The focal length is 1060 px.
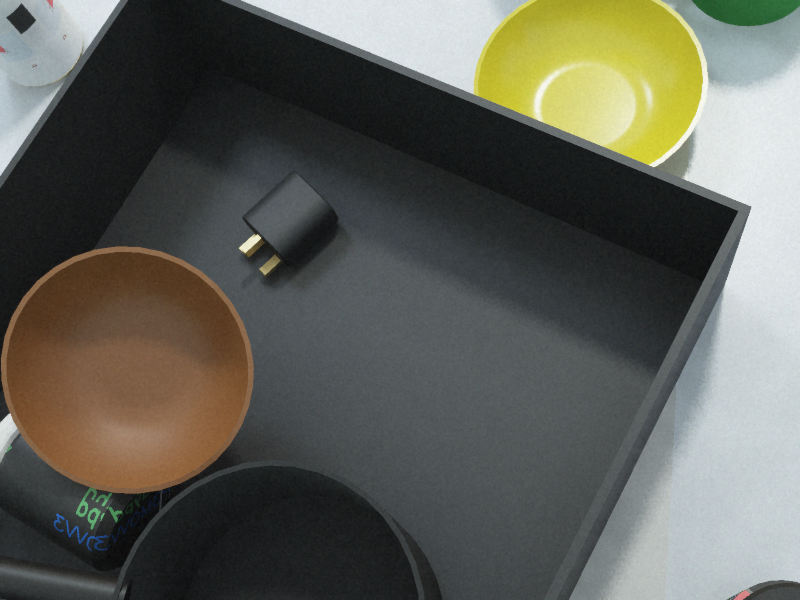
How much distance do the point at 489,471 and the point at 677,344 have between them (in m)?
0.163

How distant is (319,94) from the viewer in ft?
2.322

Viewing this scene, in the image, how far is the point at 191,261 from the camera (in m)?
0.725

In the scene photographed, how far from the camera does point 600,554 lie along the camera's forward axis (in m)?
0.617

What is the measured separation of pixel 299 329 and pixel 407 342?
7.3cm

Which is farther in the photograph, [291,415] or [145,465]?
[291,415]

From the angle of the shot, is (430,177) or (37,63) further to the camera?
(37,63)

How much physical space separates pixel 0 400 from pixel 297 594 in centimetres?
24.9

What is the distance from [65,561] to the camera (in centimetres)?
67.1

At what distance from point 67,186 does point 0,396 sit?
0.501 ft

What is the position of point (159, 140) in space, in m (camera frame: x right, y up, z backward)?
(-0.172, 0.114, -0.756)

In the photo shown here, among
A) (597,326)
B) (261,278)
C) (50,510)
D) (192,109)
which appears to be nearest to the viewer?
(50,510)

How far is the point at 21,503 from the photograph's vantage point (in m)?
0.621

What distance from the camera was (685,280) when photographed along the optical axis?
661mm

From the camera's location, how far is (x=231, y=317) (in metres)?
0.596

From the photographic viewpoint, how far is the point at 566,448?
0.640 m

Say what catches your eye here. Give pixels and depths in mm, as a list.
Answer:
- plug (288, 221): 686 mm

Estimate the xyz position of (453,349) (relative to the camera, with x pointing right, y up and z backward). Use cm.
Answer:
(3.4, -3.2, -67.3)
